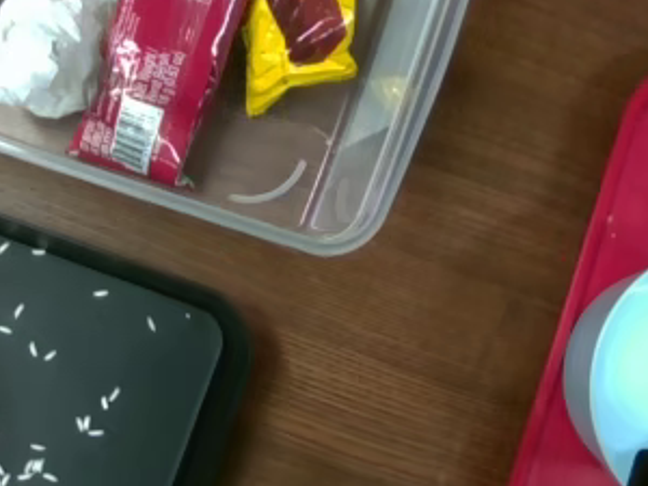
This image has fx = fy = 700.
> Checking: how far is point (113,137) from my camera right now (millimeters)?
284 mm
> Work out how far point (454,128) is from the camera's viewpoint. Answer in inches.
13.2 in
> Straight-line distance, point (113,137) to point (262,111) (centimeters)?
6.7 cm
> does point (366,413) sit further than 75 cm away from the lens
nope
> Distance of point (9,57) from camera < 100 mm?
nope
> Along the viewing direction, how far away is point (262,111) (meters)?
0.313 m
